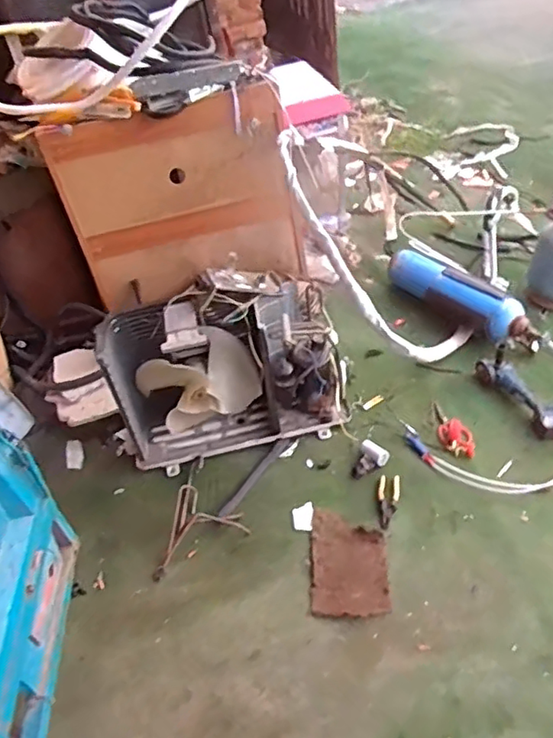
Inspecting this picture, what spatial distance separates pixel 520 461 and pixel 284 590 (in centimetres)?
88.6

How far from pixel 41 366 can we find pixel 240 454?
1105 millimetres

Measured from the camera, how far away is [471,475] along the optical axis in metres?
1.867

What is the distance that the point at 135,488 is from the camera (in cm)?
208.8

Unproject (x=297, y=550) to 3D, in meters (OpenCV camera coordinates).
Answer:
(0.065, 0.563, 1.813)

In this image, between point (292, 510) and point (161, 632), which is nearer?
point (161, 632)

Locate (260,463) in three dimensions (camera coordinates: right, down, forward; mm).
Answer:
(-58, 331, 2048)

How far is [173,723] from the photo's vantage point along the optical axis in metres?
1.490

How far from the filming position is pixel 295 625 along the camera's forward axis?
65.02 inches

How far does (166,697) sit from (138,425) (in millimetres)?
870

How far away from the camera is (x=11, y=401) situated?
2.425 metres

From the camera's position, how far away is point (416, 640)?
154.3cm

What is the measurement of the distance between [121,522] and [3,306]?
1.237 m

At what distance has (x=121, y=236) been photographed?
247.6cm

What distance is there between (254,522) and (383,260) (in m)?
1.435

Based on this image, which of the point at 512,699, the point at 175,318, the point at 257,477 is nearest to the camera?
the point at 512,699

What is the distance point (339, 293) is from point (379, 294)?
0.214 meters

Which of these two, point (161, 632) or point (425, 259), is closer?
point (161, 632)

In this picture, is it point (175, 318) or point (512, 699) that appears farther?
point (175, 318)

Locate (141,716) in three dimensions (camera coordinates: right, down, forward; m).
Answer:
(-0.346, 0.891, 1.498)

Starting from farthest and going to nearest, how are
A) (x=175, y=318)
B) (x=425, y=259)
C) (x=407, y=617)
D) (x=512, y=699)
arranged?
(x=425, y=259) → (x=175, y=318) → (x=407, y=617) → (x=512, y=699)

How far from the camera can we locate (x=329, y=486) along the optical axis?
1.938 m

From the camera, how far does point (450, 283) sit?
240.9 centimetres
